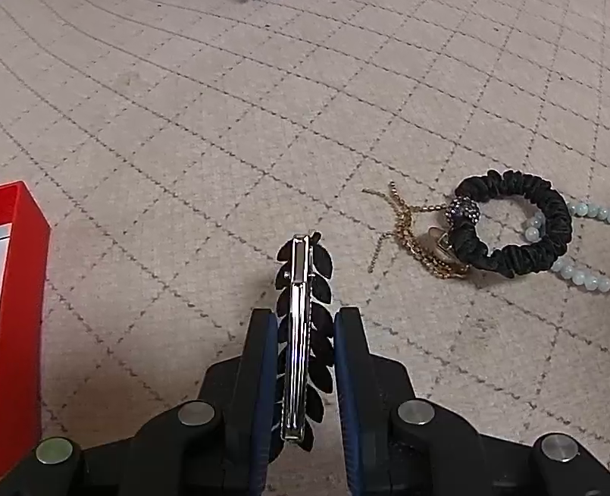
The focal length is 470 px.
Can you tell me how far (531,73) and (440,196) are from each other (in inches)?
4.88

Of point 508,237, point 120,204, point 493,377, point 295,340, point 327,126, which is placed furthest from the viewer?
point 327,126

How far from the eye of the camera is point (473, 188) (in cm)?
18.7

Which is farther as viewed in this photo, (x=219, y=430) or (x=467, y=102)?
(x=467, y=102)

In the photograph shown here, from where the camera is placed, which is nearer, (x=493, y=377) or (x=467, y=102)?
(x=493, y=377)

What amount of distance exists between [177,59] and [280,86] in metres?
0.081

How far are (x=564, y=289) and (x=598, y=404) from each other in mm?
49

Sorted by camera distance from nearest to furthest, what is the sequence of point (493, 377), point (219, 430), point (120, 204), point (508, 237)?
point (219, 430)
point (493, 377)
point (508, 237)
point (120, 204)

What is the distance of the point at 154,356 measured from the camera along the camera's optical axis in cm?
16.0

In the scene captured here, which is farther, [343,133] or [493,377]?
[343,133]

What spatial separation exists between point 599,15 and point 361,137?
26.2 centimetres

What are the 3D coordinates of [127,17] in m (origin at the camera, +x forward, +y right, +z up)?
(0.330, -0.147, 0.186)

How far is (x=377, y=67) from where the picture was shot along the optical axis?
0.829 ft

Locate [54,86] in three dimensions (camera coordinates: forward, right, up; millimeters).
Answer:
(273, -173, 107)

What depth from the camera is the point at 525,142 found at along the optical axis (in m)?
0.211

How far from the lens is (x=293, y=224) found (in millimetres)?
191

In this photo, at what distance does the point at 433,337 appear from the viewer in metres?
0.158

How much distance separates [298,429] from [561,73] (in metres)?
0.260

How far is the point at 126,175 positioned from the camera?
0.215 meters

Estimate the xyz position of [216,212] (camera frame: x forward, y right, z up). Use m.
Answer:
(0.198, -0.038, 0.015)

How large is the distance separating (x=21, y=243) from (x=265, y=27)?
216mm

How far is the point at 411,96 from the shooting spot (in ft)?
0.773

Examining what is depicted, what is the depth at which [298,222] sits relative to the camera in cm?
19.2
